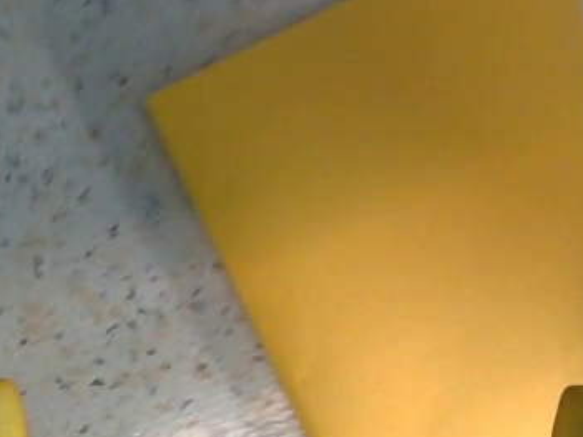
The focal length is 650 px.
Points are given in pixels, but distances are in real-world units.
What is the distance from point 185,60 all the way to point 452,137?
0.207ft

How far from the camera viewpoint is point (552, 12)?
0.148 metres

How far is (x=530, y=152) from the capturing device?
15.4 cm

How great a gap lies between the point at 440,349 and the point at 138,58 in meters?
0.098

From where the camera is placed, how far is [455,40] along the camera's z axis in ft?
0.475

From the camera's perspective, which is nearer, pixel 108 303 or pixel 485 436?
pixel 108 303

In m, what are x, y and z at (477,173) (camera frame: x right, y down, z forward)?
(0.044, -0.011, 0.152)

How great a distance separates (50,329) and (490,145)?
0.107 m

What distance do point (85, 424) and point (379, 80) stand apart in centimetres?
10.1

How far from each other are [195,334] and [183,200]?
31 millimetres

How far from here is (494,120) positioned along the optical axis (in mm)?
150

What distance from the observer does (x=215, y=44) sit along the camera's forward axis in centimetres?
13.5

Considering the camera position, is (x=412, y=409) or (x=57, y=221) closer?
(x=57, y=221)

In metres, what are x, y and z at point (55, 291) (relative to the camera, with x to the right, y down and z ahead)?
(-0.051, 0.016, 0.138)

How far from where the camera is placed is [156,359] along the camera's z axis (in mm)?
146

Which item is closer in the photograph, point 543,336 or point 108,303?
point 108,303

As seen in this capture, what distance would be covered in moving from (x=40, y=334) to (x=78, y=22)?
0.067 meters

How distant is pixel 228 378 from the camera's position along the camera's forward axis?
15.0 centimetres

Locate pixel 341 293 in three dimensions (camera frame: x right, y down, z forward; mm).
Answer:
(11, 17, 151)

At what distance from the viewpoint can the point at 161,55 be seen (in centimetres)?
13.3

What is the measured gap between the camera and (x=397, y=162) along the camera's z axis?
0.148 meters
